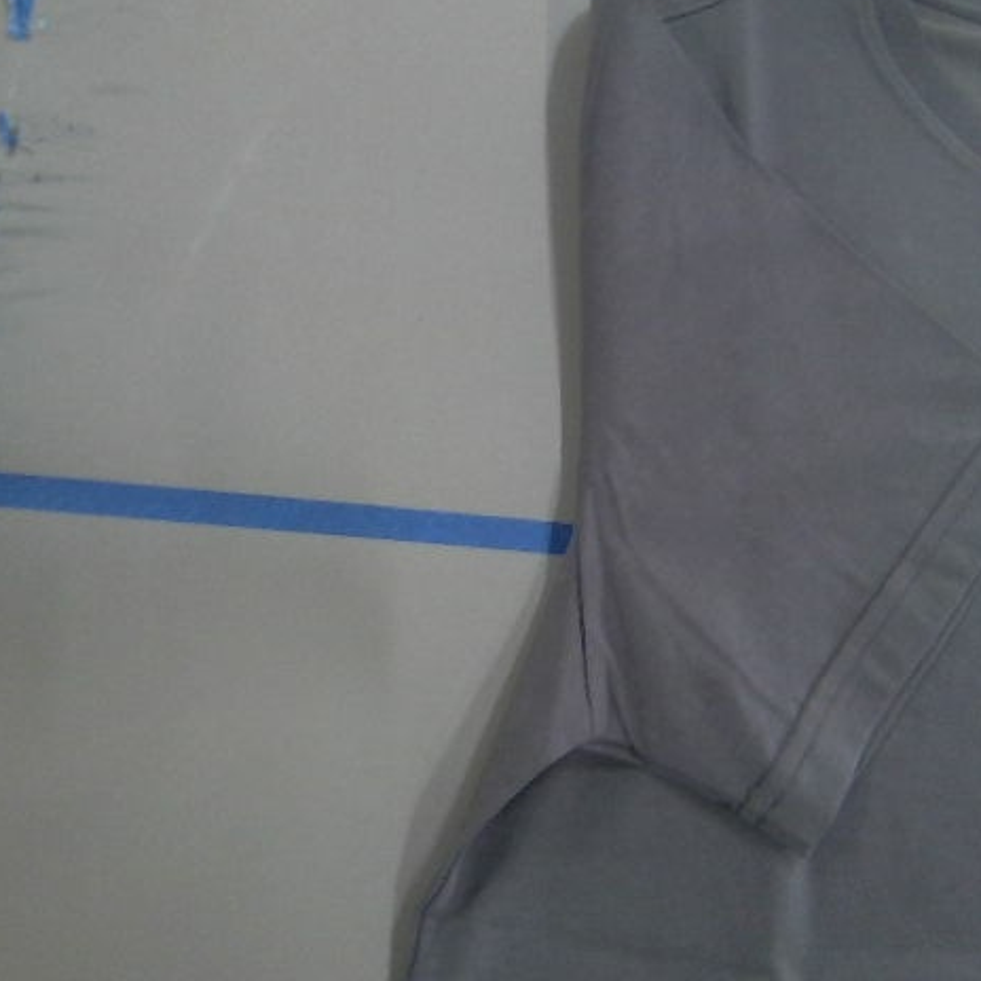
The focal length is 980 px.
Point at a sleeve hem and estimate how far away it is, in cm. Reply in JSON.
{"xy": [910, 616], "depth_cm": 30.6}
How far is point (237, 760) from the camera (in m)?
0.27
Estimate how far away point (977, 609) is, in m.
0.31
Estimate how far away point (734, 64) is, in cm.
34.6
